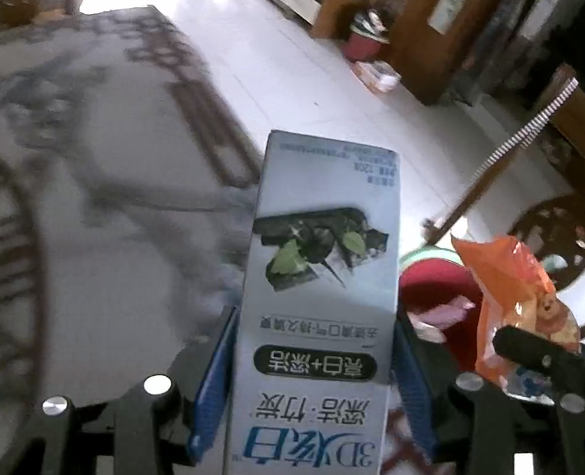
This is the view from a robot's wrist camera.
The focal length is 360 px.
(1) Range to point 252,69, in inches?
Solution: 71.3
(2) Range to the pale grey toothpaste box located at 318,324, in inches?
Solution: 4.0
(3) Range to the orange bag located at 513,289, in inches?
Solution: 7.4
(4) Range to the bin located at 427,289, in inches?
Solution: 20.4
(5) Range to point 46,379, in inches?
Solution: 7.8
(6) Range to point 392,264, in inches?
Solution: 4.3
